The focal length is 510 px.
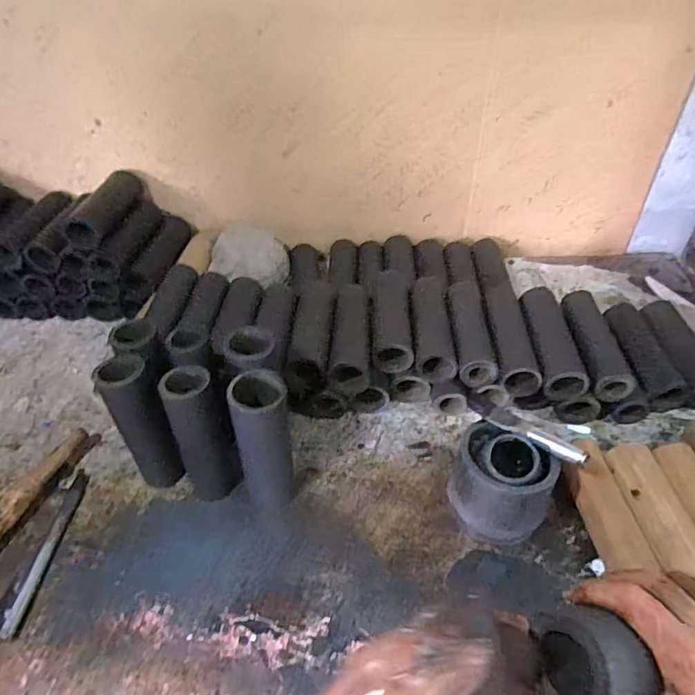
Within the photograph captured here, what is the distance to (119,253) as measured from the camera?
2.615 feet

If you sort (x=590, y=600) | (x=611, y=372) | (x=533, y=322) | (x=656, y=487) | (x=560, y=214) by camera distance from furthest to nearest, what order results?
1. (x=560, y=214)
2. (x=533, y=322)
3. (x=611, y=372)
4. (x=656, y=487)
5. (x=590, y=600)

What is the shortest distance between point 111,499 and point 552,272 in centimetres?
82.1

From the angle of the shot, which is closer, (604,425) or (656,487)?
(656,487)

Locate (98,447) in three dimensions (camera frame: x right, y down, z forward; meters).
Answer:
(-0.325, 0.130, 0.661)

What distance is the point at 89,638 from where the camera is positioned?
0.489 m

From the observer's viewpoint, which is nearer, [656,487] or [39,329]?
[656,487]

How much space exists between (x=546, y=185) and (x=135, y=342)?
738mm

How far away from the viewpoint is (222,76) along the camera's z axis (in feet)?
2.614

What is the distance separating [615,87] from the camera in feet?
2.575

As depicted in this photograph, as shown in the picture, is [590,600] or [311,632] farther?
[311,632]

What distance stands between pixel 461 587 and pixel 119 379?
41.1 cm

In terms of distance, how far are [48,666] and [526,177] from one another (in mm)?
936

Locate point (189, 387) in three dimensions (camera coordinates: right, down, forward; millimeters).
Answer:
(-160, 40, 512)

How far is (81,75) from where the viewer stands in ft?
2.676

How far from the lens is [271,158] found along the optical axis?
2.875 feet

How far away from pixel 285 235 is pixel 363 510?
0.557m

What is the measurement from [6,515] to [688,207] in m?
1.151

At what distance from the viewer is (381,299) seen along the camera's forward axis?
77.4cm

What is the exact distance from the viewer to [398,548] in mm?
563

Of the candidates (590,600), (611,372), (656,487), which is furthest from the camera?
(611,372)

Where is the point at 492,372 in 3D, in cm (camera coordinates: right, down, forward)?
(19.0, 3.2, 66.4)

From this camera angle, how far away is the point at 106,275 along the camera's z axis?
0.811m
